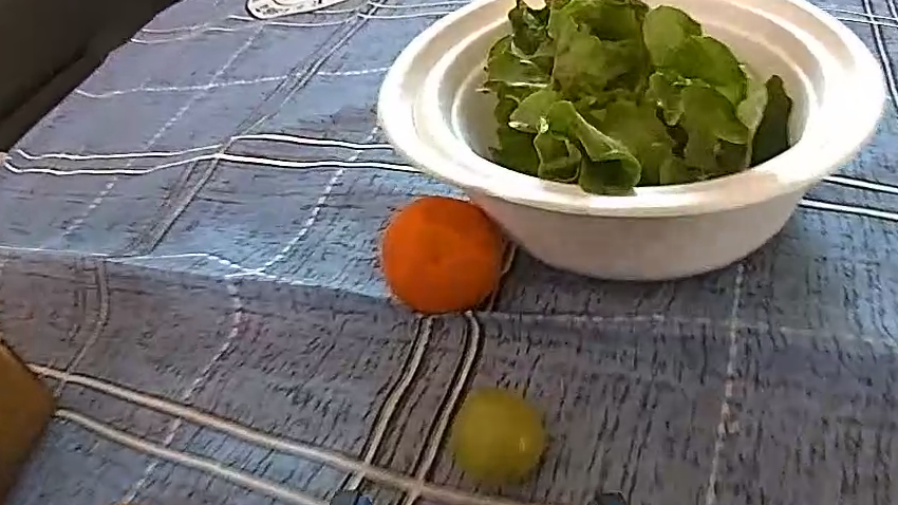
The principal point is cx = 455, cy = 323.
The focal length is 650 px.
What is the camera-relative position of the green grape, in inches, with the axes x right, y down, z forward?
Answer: 0.2, 0.8, 5.8
